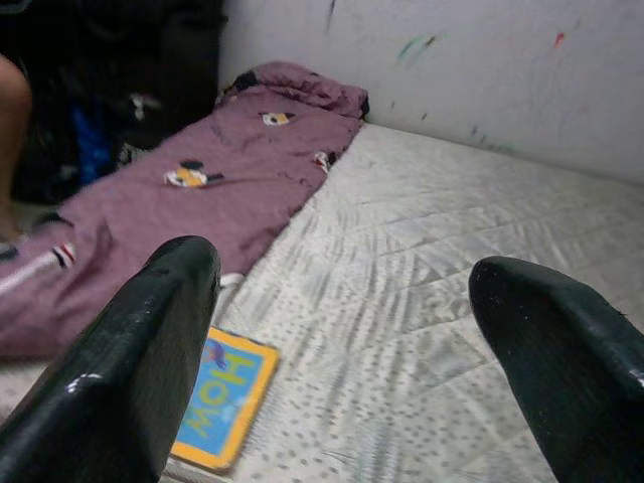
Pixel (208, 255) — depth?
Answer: approximately 9.5 centimeters
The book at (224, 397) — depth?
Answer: approximately 47.7 centimeters
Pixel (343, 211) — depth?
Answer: approximately 90.7 centimeters
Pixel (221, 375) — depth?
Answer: approximately 49.8 centimeters
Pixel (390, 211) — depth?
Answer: approximately 94.3 centimeters
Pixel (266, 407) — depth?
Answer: approximately 48.5 centimeters
